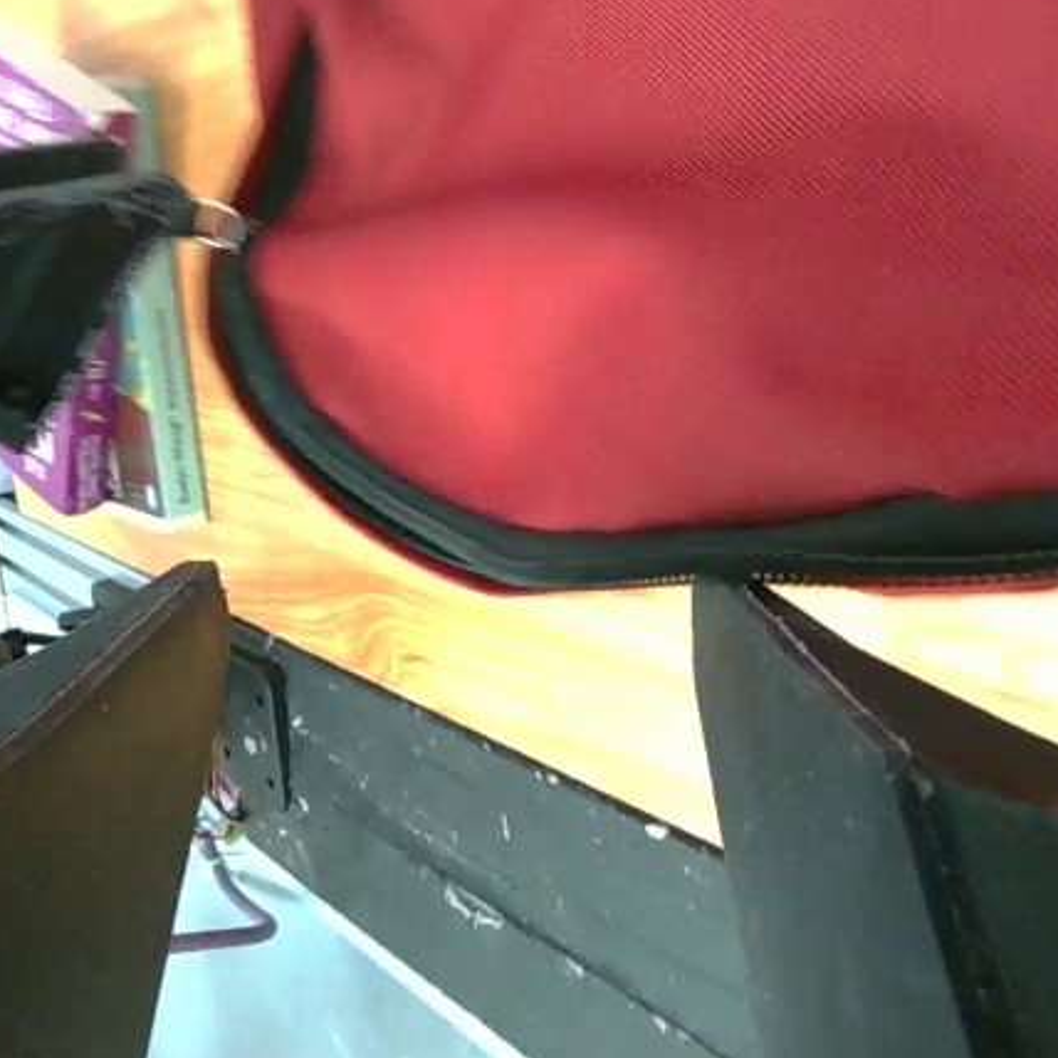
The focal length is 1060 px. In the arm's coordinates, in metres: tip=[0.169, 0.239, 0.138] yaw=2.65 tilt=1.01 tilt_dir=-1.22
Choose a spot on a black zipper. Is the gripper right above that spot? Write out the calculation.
Black zipper: at (903, 530)
Going straight down, the gripper lands at: (788, 476)
Error right in the picture ≈ 0.023 m
Error up in the picture ≈ -0.006 m
Picture right, in the arm's axes = (cos(yaw), sin(yaw)) = (cos(2.65), sin(2.65)) = (-0.882, 0.472)
Picture up, in the arm's axes = (-sin(yaw), cos(yaw)) = (-0.472, -0.882)
Move = error right × picture right + error up × picture up = 0.023 × (-0.882, 0.472) + (-0.006) × (-0.472, -0.882) = (-0.017, 0.016) m
Goal = tip + move = (0.169, 0.239) + (-0.017, 0.016) = (0.152, 0.255) m
Length of the move = √((-0.017)² + 0.016²) = 0.023 m
Lined up (within 0.02 m)? 0.023 ≥ 0.02, so no
